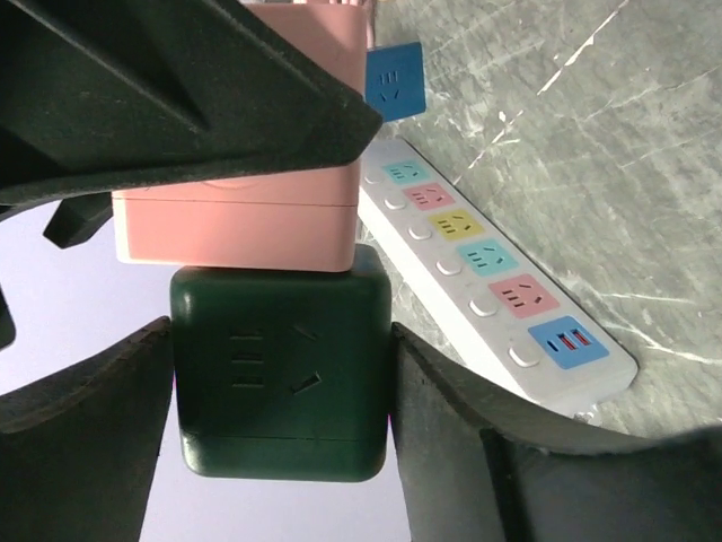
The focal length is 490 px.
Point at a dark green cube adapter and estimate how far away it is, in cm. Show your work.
Location: (280, 385)
Endpoints: (178, 378), (393, 360)
Size in the image = sqrt((393 - 178)**2 + (378 - 360)**2) = 216 px
Physical size ~ 5.5 cm
Depth = focal length * physical size / size in the image = 490 * 5.5 / 216 = 12.5 cm
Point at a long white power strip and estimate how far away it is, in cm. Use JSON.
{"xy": [489, 282], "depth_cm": 32.9}
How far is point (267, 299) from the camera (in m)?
0.118
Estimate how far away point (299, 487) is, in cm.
68.0
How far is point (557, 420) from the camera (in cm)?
7.8
